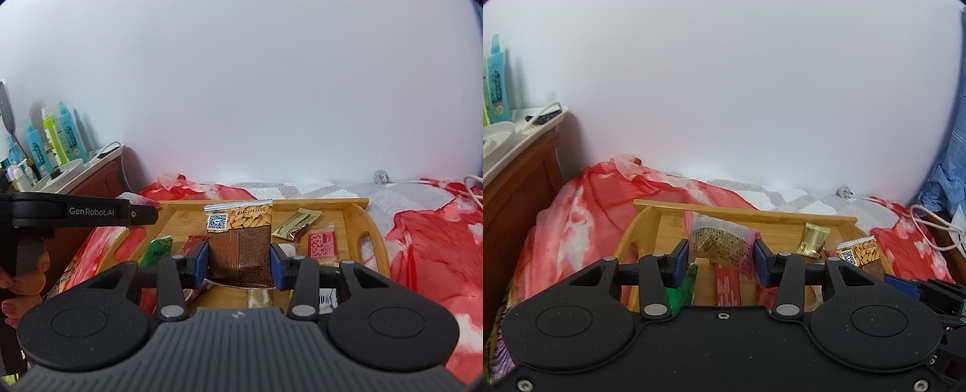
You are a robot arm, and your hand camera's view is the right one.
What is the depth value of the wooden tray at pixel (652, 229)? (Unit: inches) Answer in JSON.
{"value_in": 12}
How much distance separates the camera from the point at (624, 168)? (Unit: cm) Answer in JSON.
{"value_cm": 44}
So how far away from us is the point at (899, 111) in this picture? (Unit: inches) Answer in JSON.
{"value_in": 16}
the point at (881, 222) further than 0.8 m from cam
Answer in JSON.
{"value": false}
